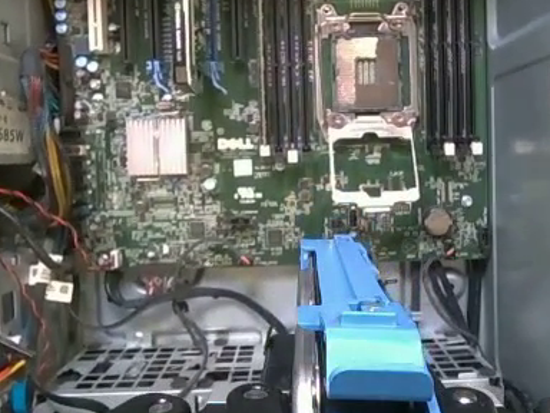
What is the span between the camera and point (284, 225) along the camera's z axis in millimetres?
444

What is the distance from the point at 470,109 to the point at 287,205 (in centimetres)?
16.1

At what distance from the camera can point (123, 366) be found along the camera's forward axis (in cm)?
41.8

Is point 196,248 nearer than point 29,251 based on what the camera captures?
No

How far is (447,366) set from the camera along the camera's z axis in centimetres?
38.9

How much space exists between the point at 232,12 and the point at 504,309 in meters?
0.30

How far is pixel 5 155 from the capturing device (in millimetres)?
375

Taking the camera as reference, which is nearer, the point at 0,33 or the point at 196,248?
the point at 0,33

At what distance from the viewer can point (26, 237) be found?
0.37m

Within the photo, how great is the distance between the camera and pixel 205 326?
46.2 cm

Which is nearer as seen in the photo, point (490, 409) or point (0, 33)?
point (490, 409)

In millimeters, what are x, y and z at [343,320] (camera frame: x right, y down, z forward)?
(14, 23, 118)

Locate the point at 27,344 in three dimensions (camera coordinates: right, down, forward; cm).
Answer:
(-16.2, 9.0, 37.9)

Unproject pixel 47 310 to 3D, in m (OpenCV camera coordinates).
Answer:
(-0.156, 0.071, 0.398)

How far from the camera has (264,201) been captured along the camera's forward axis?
1.452ft

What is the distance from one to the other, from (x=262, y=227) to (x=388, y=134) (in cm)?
12.1

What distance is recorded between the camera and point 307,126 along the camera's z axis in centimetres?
43.4

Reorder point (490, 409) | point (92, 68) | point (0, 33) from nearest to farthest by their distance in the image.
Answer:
point (490, 409) < point (0, 33) < point (92, 68)

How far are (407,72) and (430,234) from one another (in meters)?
0.13

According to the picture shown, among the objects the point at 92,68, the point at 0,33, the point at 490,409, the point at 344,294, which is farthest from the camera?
the point at 92,68

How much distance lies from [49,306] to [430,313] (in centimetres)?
29.1

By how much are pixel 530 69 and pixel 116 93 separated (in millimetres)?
298

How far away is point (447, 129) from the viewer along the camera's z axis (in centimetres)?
43.4
